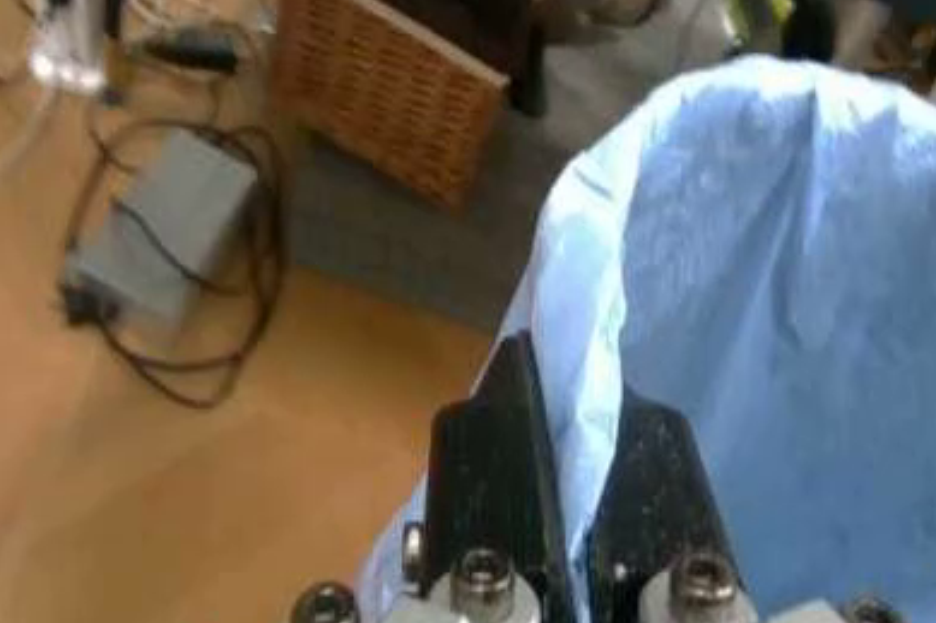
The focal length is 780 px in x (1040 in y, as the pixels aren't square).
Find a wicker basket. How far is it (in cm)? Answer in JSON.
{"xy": [369, 78], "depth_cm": 97.8}
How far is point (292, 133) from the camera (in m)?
1.197
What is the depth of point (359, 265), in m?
1.080
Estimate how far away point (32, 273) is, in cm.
95.0
